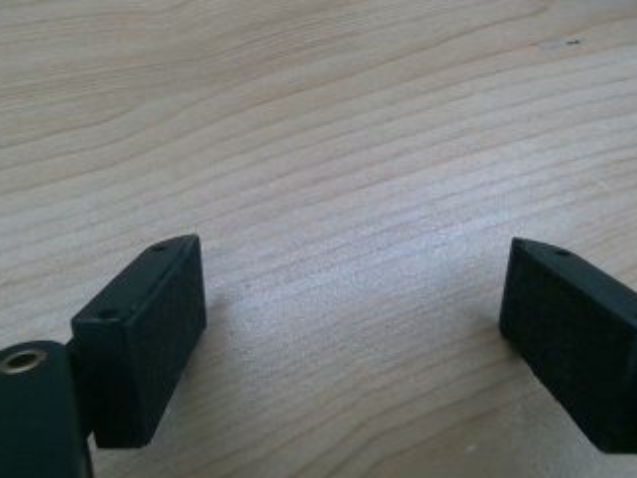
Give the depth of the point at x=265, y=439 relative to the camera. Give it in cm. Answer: 10 cm
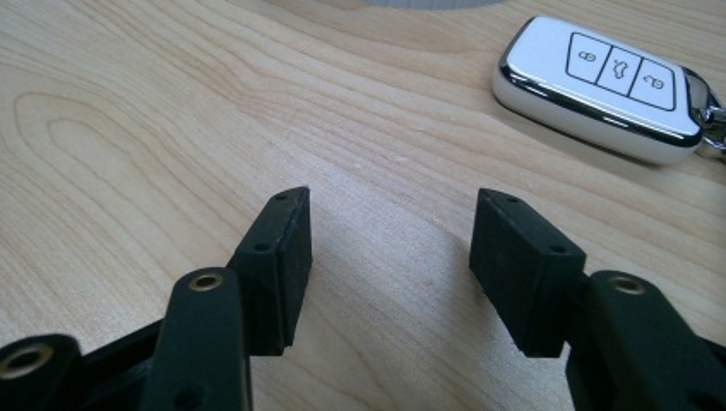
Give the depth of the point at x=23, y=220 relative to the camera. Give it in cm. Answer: 12 cm
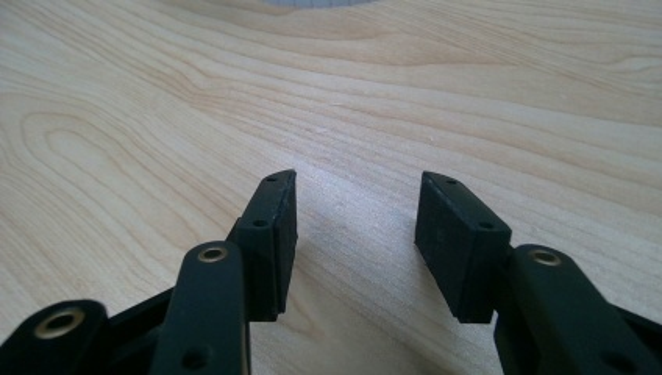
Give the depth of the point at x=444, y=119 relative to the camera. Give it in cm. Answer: 13 cm
